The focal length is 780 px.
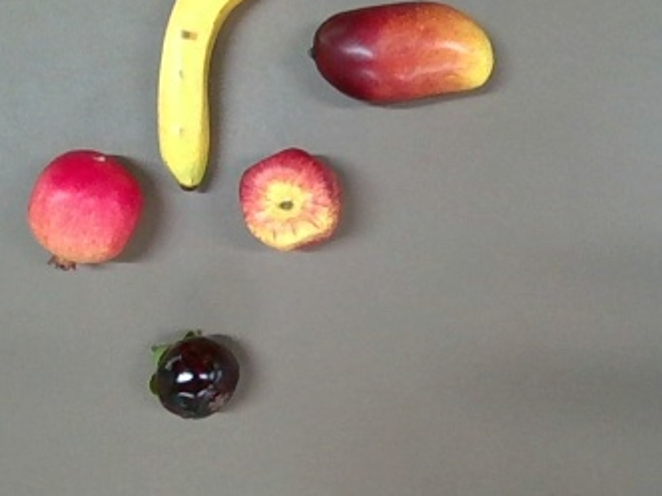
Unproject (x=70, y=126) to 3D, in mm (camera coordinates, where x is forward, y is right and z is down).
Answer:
(597, -194, -90)

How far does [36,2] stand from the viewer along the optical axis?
0.591m

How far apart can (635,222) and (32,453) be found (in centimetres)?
50.2

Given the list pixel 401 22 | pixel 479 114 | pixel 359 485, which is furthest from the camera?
pixel 359 485

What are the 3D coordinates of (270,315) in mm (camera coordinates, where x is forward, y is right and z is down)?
(594, -46, 52)

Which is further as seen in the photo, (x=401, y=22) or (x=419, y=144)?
(x=419, y=144)

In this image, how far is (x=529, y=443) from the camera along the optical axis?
0.581 meters

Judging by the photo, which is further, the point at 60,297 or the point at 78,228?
the point at 60,297

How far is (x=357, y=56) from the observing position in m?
0.519

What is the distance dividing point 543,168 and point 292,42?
205 mm

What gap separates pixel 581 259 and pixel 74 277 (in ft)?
1.264

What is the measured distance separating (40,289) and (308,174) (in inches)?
9.49

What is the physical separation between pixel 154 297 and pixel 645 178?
0.379 meters

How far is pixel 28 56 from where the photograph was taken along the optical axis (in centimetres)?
59.5

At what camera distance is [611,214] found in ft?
1.833

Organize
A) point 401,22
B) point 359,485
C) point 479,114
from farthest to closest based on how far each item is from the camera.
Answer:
1. point 359,485
2. point 479,114
3. point 401,22

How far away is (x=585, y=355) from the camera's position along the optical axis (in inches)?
22.46

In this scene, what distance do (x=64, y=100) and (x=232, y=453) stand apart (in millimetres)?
297

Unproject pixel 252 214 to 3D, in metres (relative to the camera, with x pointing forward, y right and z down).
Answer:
(0.527, -0.052, -0.022)

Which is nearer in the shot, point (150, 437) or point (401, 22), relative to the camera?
point (401, 22)

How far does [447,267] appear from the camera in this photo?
576mm

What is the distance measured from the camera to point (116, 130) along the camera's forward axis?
594mm

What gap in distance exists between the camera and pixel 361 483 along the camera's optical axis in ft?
1.964
